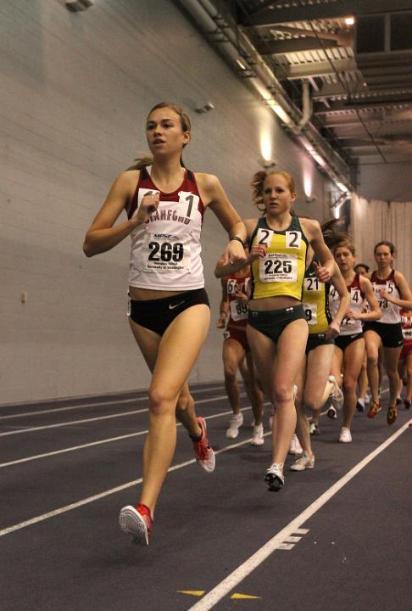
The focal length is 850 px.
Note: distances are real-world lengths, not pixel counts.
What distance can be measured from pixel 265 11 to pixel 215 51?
1466 mm

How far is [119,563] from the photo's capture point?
3688 millimetres

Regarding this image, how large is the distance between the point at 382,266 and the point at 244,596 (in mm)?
7965

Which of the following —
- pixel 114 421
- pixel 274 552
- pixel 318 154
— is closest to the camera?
pixel 274 552

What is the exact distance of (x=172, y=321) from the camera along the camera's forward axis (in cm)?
424

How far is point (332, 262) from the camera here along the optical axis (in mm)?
6164

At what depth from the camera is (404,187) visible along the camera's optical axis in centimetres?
3375

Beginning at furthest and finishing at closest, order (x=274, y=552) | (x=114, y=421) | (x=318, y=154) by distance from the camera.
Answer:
(x=318, y=154) → (x=114, y=421) → (x=274, y=552)

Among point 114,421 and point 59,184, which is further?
point 59,184

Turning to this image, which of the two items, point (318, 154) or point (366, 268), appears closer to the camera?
point (366, 268)

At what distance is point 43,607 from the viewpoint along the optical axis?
305 centimetres

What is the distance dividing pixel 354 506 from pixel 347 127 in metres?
27.0

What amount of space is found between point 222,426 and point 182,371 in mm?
5909

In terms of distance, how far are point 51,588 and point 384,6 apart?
17435mm

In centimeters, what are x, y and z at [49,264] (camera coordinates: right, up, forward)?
(-235, 62, 1284)

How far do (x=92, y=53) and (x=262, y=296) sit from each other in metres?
9.53

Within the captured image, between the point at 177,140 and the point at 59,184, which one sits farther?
the point at 59,184

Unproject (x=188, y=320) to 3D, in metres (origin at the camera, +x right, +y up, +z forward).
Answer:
(-0.09, -0.07, 4.21)

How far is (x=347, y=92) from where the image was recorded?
2498 centimetres

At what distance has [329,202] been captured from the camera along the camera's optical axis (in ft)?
109

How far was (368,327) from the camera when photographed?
11.2m

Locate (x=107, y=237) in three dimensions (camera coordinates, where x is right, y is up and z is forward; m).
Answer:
(-0.48, 0.33, 4.12)

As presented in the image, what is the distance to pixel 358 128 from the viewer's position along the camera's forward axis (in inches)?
1201
